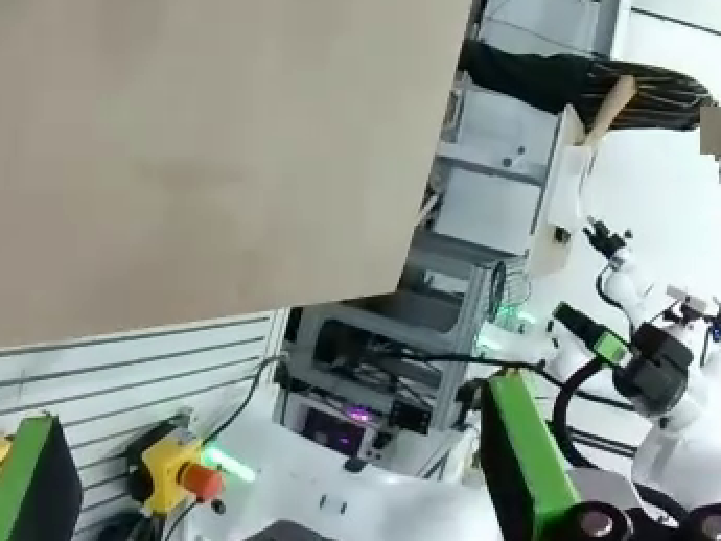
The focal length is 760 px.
### Tell me the distance from the viewpoint to the surface at (393, 395).
308 cm

### Tell me the distance from the viewpoint to the surface at (115, 82).
46 cm

### Tell me the distance from the viewpoint to the surface at (383, 404).
307 cm

